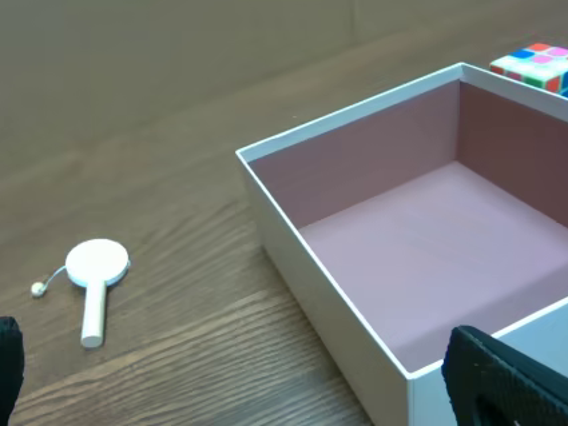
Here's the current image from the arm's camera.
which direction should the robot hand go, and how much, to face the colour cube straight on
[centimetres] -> To line the gripper up with the colour cube, it should move 26.3 cm right and 0.4 cm up.
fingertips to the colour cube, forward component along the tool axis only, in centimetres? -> Measured along the approach axis, the fingertips are short of the colour cube by 29.6 cm.
